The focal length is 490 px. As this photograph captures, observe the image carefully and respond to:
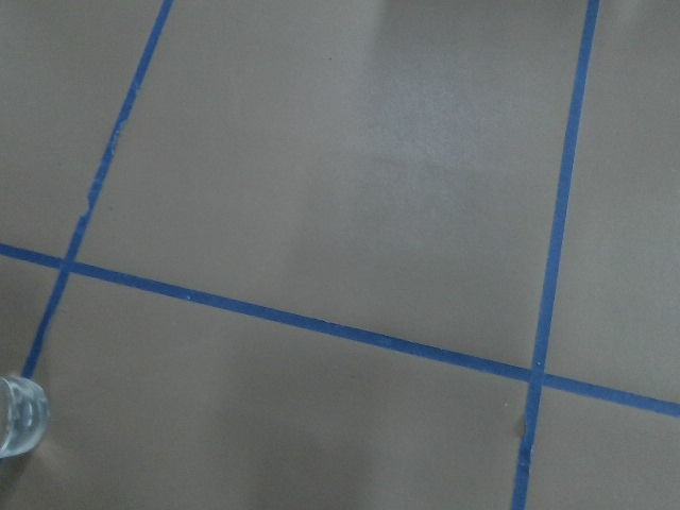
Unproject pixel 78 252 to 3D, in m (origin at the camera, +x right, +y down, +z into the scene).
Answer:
(-0.230, -0.001, 0.429)

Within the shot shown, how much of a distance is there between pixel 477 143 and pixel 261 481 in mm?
332

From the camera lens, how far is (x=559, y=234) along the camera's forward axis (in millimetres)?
411

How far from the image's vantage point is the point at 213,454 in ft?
1.26

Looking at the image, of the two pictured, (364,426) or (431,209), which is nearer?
(364,426)

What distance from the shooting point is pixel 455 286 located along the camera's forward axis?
0.41 meters

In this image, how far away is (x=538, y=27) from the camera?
0.46m

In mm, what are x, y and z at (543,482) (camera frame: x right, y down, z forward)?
(152, 172, 368)

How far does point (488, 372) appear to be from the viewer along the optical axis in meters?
0.39

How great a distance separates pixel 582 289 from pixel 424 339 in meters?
0.14

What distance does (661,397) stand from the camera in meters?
0.38

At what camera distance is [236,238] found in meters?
0.42

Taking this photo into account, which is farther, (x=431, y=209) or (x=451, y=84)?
(x=451, y=84)

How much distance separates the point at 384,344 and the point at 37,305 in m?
0.30

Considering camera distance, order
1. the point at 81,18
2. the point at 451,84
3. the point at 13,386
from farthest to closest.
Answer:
the point at 81,18 > the point at 451,84 > the point at 13,386

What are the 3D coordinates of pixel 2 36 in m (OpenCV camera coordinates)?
(-0.337, -0.216, 0.486)

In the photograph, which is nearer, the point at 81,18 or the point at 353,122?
the point at 353,122

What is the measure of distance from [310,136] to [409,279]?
0.515 feet

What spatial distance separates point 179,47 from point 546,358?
17.08 inches

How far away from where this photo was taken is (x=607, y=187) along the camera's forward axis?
16.48 inches

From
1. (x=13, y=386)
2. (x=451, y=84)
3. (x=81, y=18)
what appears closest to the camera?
(x=13, y=386)

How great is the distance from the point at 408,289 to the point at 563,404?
148 mm

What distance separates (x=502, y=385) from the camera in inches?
15.18
